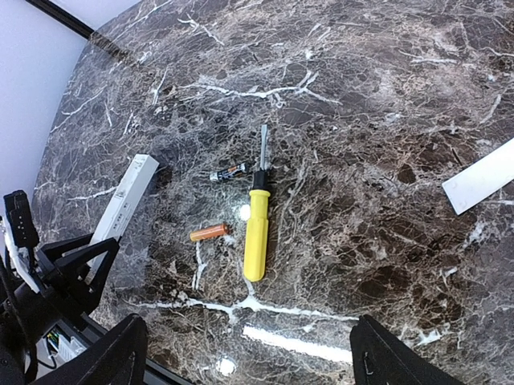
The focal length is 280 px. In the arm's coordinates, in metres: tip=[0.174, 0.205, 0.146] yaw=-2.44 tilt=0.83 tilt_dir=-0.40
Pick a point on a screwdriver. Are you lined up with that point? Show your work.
Screwdriver: at (254, 265)
Where the gripper would land if it went straight down: (326, 295)
Error right in the picture ≈ -0.060 m
Error up in the picture ≈ 0.028 m
Picture right, in the arm's axes = (cos(yaw), sin(yaw)) = (cos(-2.44), sin(-2.44)) = (-0.764, -0.645)
Picture up, in the arm's axes = (-sin(yaw), cos(yaw)) = (0.645, -0.764)
Move = error right · picture right + error up · picture up = -0.060 · (-0.764, -0.645) + 0.028 · (0.645, -0.764) = (0.064, 0.017) m
New position = tip + move = (0.174, 0.205) + (0.064, 0.017) = (0.238, 0.222) m
Length of the move = √(0.064² + 0.017²) = 0.066 m
Lined up (within 0.02 m)? 0.066 ≥ 0.02, so no
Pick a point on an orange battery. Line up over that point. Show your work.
Orange battery: at (218, 230)
Where the gripper would land if it went straight down: (326, 295)
Error right in the picture ≈ -0.102 m
Error up in the picture ≈ 0.062 m
Picture right, in the arm's axes = (cos(yaw), sin(yaw)) = (cos(-2.44), sin(-2.44)) = (-0.764, -0.645)
Picture up, in the arm's axes = (-sin(yaw), cos(yaw)) = (0.645, -0.764)
Move = error right · picture right + error up · picture up = -0.102 · (-0.764, -0.645) + 0.062 · (0.645, -0.764) = (0.118, 0.018) m
New position = tip + move = (0.174, 0.205) + (0.118, 0.018) = (0.292, 0.223) m
Length of the move = √(0.118² + 0.018²) = 0.119 m
Lined up already (within 0.02 m)? 0.119 ≥ 0.02, so no
